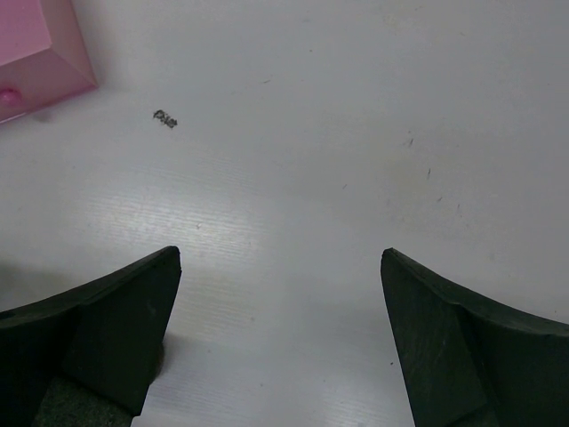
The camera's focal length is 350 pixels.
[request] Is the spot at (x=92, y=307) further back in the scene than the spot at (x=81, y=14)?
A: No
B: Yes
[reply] A
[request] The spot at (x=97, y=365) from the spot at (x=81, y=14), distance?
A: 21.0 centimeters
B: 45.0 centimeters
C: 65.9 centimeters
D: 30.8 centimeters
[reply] B
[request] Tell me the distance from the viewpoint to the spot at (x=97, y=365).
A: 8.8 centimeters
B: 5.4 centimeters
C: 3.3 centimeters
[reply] A
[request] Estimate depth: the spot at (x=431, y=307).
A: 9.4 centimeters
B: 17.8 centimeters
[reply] A
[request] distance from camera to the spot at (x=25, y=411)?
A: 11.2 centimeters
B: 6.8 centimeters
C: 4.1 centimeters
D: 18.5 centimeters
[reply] B
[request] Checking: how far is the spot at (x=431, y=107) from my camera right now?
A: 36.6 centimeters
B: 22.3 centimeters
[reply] A
